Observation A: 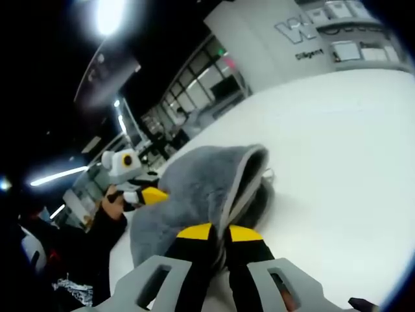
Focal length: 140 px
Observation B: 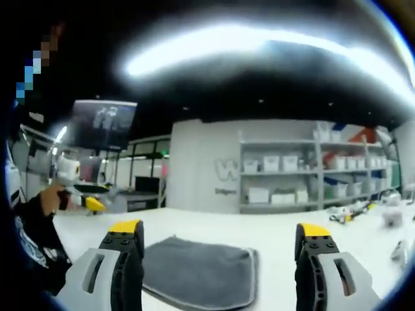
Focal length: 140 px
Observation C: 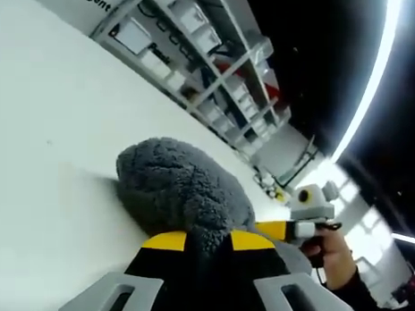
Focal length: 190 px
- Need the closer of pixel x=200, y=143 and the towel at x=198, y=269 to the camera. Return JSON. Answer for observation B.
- {"answer": "towel at x=198, y=269"}
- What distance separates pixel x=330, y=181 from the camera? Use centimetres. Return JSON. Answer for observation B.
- {"answer_cm": 240.6}
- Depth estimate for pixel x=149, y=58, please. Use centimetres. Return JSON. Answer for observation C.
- {"answer_cm": 192.4}
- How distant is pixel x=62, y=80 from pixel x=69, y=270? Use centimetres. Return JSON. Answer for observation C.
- {"answer_cm": 23.3}
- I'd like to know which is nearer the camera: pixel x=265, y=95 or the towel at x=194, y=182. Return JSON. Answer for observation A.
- {"answer": "towel at x=194, y=182"}
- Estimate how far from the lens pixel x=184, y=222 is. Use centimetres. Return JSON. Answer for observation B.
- {"answer_cm": 82.1}
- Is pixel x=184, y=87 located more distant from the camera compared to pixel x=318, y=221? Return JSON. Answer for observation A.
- {"answer": true}
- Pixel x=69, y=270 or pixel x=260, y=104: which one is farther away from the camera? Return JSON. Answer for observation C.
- {"answer": "pixel x=260, y=104"}
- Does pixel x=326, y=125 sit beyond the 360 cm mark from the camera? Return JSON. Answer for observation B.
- {"answer": false}
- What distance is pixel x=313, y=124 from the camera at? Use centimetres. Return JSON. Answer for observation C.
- {"answer_cm": 470.7}
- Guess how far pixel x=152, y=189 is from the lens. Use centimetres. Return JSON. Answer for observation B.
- {"answer_cm": 355.1}
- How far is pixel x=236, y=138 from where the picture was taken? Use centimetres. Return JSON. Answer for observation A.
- {"answer_cm": 37.4}
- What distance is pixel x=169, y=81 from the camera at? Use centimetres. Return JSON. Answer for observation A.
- {"answer_cm": 426.3}
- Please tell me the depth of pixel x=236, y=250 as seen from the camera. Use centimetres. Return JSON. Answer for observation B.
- {"answer_cm": 41.6}
